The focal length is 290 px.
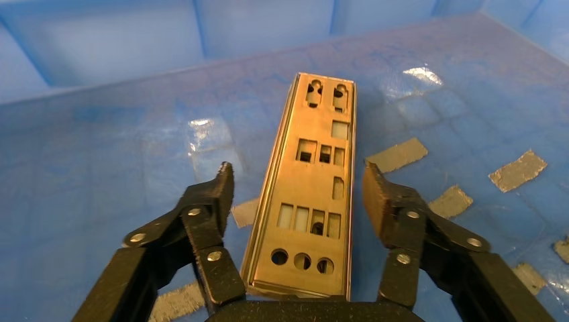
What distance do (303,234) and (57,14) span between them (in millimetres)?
220

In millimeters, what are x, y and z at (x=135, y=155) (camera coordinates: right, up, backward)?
(-102, 6, -199)

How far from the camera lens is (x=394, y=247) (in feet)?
0.32

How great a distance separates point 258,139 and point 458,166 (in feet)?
0.47

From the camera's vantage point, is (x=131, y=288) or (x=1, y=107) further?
(x=1, y=107)

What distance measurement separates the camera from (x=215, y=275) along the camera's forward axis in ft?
0.27

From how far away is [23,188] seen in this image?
18.1 centimetres

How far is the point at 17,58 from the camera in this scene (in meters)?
0.21

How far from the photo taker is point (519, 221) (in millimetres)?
179

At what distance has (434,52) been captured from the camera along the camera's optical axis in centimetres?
29.3

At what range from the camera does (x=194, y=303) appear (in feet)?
0.48

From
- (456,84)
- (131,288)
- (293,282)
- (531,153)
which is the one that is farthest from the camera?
(456,84)

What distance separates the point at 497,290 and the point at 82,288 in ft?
0.58

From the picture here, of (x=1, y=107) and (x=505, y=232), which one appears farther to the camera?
(x=1, y=107)

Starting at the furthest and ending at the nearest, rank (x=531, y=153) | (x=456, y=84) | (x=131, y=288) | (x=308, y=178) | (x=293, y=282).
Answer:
(x=456, y=84)
(x=531, y=153)
(x=308, y=178)
(x=293, y=282)
(x=131, y=288)

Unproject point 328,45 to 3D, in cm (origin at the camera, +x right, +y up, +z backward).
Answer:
(4.3, 11.8, -29.0)

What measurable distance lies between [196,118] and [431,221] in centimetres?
17.6

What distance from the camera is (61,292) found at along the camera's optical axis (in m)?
0.15

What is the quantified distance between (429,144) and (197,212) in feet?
0.58

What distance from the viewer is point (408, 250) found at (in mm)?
94

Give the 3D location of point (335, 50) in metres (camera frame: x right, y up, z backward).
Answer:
(0.050, 0.112, -0.286)

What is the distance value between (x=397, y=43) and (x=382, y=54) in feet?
0.10

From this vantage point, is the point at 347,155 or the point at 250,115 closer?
the point at 347,155
